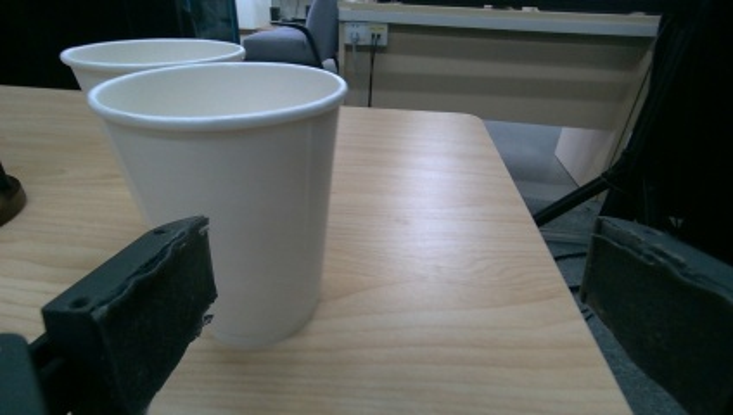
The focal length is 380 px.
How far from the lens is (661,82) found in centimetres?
109.4

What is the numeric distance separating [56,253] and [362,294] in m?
0.18

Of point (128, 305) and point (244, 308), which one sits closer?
point (128, 305)

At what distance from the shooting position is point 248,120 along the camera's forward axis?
106mm

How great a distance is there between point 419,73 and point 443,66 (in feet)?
0.33

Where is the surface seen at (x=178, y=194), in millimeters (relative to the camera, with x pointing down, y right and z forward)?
(-4, -60, 121)

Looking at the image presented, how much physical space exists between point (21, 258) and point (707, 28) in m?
1.43

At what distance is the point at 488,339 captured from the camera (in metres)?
0.18

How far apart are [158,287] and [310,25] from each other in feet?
11.69

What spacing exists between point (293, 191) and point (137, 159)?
49mm

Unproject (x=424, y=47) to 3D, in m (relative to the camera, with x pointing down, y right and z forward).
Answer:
(-0.632, 0.235, 1.483)

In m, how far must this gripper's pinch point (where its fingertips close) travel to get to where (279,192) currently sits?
0.04

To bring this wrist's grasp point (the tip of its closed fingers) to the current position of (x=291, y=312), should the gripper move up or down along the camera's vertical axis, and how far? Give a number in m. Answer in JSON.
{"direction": "down", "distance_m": 0.040}

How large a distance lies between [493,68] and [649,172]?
2.176 ft

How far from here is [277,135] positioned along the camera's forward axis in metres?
0.11

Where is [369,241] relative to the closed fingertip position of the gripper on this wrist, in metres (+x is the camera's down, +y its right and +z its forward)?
(0.015, -0.006, 0.130)

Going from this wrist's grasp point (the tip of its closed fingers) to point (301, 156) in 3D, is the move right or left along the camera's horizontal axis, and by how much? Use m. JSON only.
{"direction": "left", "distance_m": 0.030}

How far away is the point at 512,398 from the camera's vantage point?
151 mm

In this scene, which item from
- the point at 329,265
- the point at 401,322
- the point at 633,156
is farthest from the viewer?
the point at 633,156

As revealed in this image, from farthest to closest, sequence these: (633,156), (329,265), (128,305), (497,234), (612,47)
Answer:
(612,47)
(633,156)
(497,234)
(329,265)
(128,305)

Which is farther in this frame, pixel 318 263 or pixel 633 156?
pixel 633 156

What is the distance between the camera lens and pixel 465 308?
0.19 metres

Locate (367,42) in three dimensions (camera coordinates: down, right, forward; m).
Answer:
(-0.658, 0.009, 1.495)

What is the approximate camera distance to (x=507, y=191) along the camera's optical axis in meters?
0.31

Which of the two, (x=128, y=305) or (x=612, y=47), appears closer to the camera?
(x=128, y=305)

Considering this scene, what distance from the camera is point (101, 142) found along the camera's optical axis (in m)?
0.37

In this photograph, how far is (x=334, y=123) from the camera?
0.13 metres
